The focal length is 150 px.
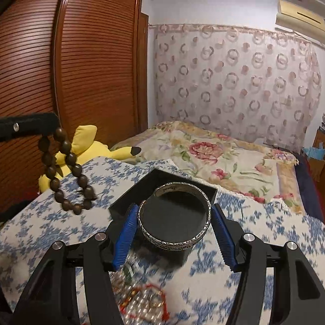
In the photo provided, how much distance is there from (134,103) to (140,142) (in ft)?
1.38

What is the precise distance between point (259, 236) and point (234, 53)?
6.611 ft

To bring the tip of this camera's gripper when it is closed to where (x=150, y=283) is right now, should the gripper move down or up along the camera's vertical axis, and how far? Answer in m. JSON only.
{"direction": "down", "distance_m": 0.121}

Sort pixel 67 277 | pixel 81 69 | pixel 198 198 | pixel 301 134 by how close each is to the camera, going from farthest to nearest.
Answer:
1. pixel 301 134
2. pixel 81 69
3. pixel 198 198
4. pixel 67 277

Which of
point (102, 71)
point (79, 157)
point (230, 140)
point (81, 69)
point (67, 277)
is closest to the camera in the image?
point (67, 277)

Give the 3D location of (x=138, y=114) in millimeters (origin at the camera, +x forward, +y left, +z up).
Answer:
(1380, 226, 445)

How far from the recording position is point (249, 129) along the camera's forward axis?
1.75 metres

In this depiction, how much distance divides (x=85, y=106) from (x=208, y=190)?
3.041 ft

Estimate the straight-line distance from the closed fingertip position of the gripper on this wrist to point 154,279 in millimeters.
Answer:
127

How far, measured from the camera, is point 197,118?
2.05 meters

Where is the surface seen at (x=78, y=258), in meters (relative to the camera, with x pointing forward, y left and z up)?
(0.061, 0.046, -0.050)

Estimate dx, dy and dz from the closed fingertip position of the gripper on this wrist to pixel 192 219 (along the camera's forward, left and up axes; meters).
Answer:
(-0.019, -0.011, 0.000)

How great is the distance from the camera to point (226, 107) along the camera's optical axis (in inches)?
69.86

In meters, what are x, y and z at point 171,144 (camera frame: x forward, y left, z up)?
(1.149, -0.069, 0.134)

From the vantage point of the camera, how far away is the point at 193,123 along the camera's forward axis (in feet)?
6.89

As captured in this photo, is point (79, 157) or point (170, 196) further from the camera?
point (79, 157)

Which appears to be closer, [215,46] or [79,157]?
[79,157]

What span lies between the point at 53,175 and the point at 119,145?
946 millimetres

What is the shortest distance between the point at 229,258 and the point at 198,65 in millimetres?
2131

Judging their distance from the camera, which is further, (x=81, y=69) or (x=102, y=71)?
(x=102, y=71)

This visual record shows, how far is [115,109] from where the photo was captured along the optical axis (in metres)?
1.10

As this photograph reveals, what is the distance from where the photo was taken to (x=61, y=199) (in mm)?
124

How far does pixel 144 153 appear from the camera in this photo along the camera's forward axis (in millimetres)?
984

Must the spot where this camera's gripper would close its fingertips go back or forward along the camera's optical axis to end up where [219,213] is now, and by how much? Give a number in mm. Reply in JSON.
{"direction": "back", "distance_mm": 30}

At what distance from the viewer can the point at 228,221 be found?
8.7 centimetres

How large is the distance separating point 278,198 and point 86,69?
1330mm

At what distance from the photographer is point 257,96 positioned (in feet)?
4.94
